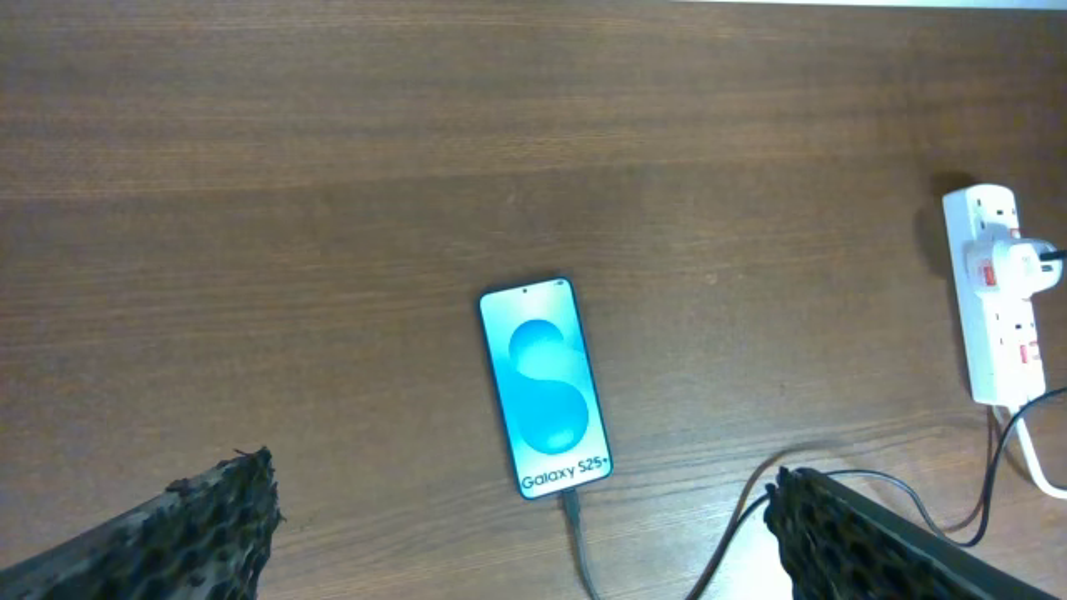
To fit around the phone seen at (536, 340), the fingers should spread 7 centimeters.
